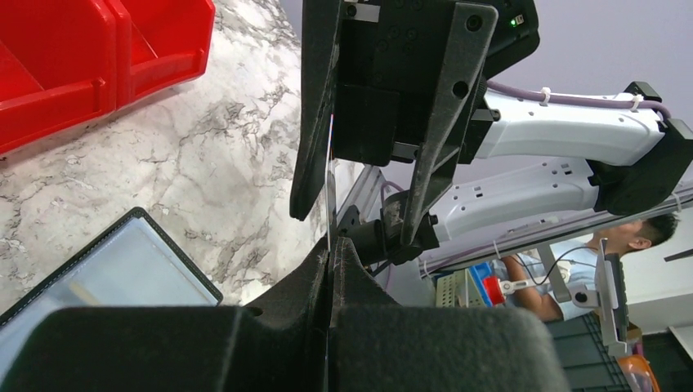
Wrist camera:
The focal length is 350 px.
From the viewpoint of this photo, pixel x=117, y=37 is 8.6 in away.
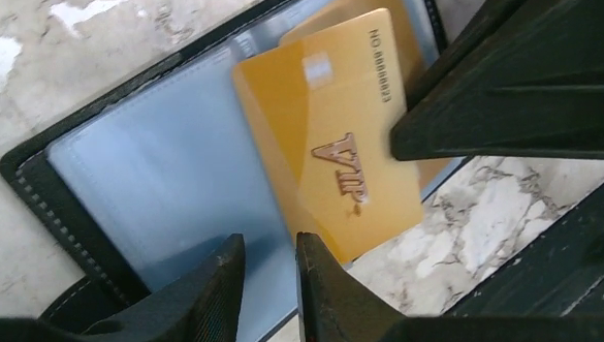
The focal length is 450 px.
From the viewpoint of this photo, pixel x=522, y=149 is 6.0 in away.
